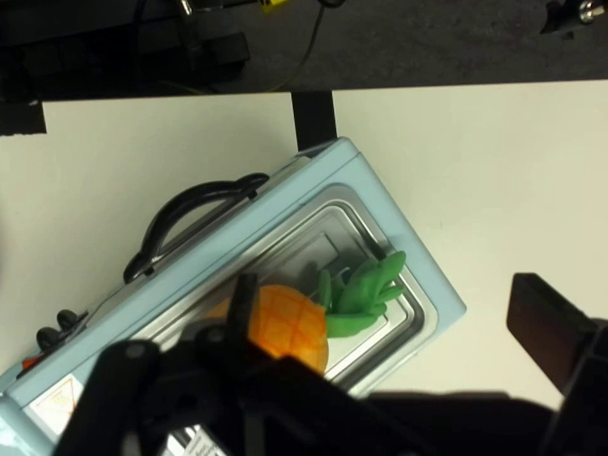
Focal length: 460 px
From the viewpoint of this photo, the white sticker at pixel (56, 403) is 326 millimeters away.
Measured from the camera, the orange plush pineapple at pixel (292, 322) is 293 millimeters away.
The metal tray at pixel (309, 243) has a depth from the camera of 357 millimeters.
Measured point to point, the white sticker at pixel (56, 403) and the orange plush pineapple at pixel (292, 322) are 185 millimeters apart.
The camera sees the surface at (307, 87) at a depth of 1381 millimeters.
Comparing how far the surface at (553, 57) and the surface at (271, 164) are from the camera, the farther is the surface at (553, 57).
